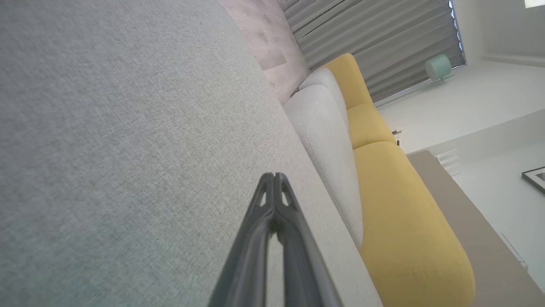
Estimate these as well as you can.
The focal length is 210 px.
further back: pixel (150, 189) or pixel (410, 137): pixel (410, 137)
pixel (434, 53) depth beyond pixel (380, 156) (feet): 4.9
camera range to pixel (368, 28) (feet): 9.7
